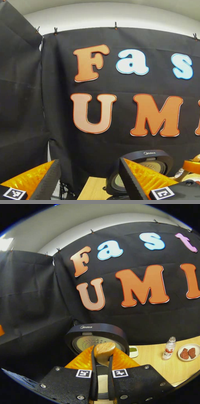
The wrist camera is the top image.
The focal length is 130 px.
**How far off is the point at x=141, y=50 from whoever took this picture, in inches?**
Around 33.7 in.

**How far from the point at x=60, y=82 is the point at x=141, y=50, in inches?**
Around 27.4 in.

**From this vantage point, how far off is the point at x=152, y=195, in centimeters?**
Around 6.2 cm.

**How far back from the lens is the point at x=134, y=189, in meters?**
Around 0.084 m.

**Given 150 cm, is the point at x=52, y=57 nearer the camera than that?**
Yes.

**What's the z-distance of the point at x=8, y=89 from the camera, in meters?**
Around 0.573 m.

